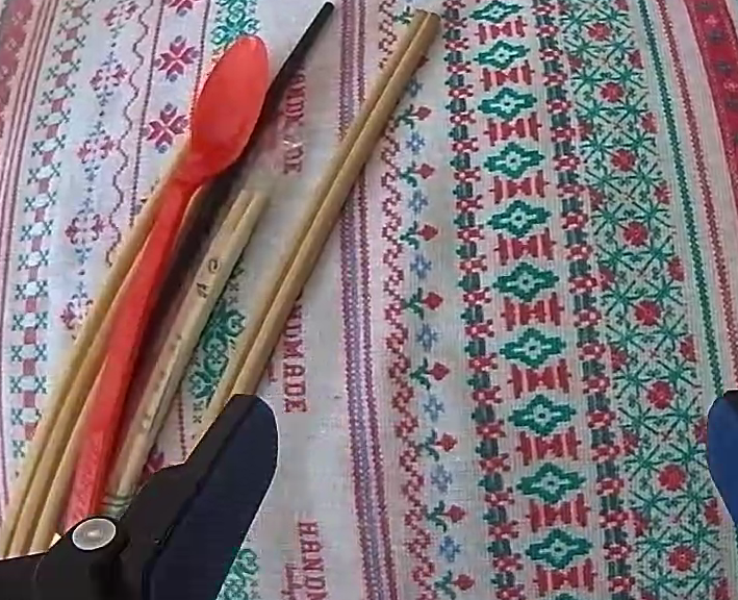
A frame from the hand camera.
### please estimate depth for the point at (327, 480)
7 inches

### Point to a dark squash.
Dark squash not found

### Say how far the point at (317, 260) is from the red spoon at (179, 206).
2 inches

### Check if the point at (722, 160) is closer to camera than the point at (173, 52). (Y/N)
Y

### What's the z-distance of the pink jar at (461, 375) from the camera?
Not in this picture

